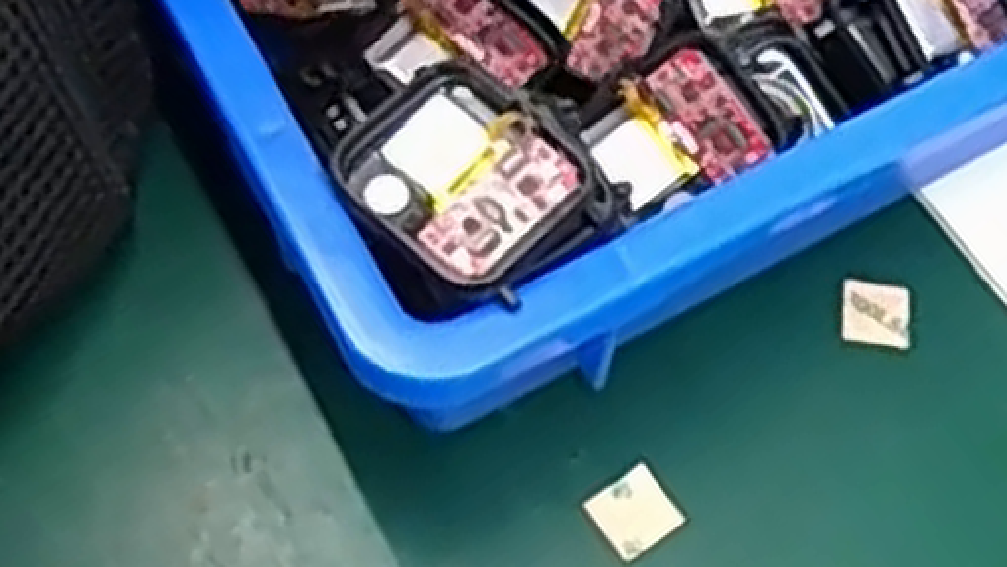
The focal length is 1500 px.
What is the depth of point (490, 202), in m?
0.276
